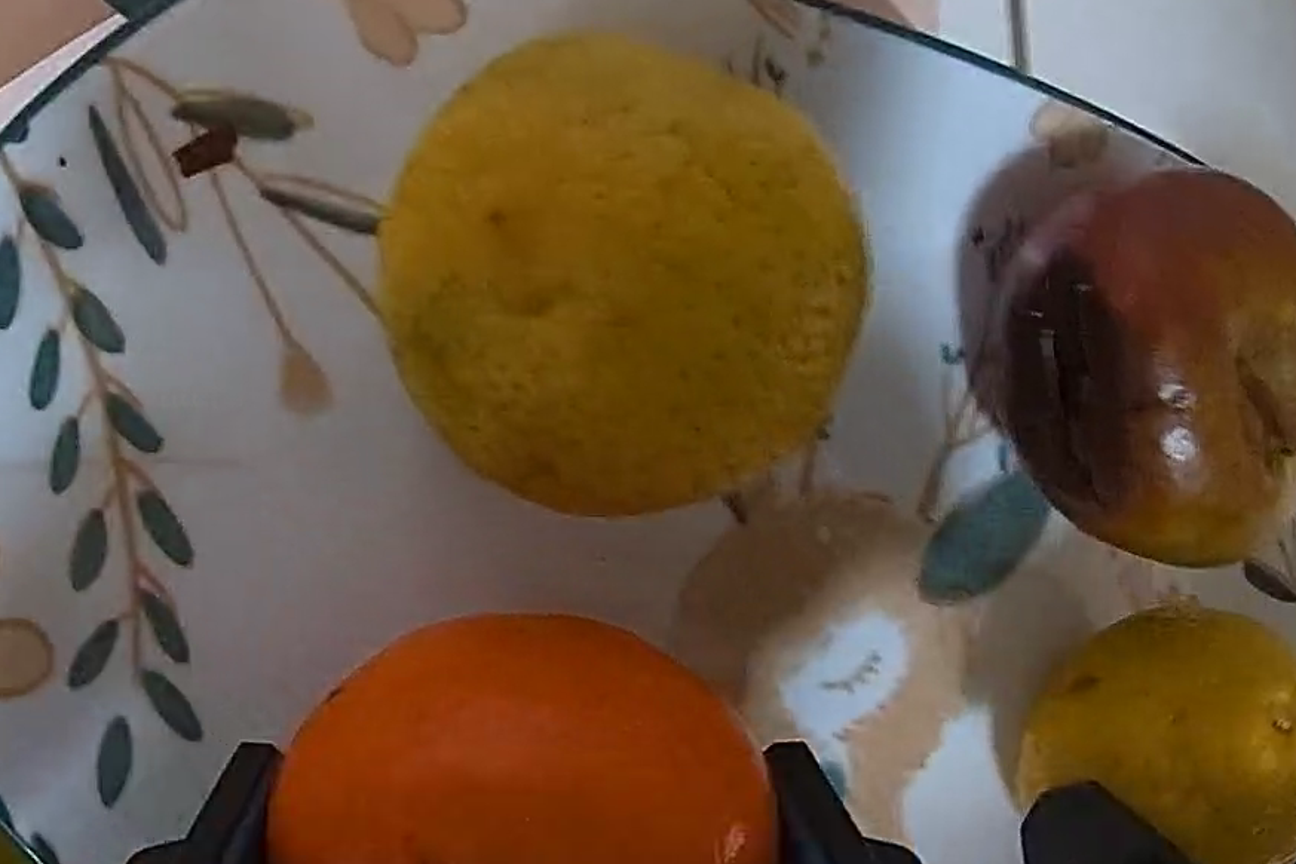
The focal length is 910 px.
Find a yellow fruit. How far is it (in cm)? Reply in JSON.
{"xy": [622, 250], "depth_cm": 8.4}
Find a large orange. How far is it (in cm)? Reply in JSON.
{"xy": [523, 820], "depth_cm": 8.5}
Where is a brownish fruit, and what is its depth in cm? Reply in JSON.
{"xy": [1158, 371], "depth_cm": 9.9}
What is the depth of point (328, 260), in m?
0.125
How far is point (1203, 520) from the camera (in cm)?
10.3
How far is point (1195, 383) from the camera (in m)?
0.097
